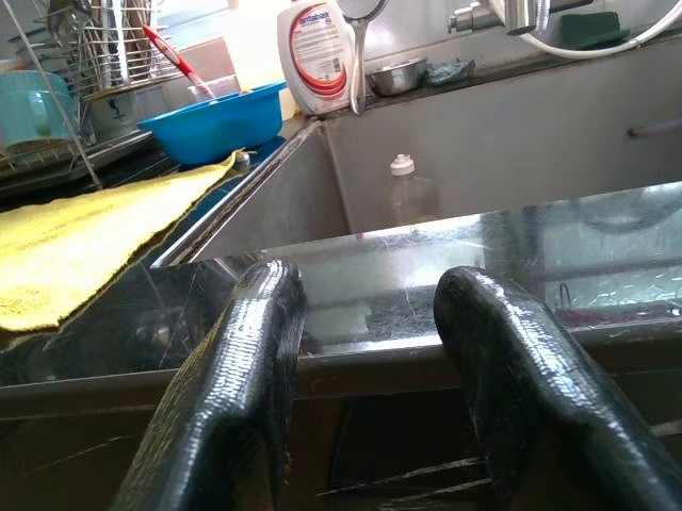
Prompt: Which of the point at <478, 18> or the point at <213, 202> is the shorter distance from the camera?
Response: the point at <213, 202>

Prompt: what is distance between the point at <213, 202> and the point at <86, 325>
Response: 152mm

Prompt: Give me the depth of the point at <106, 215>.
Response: 339mm

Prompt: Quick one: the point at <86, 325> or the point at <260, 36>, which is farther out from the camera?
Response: the point at <260, 36>

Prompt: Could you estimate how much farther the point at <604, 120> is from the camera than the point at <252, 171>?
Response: 148mm

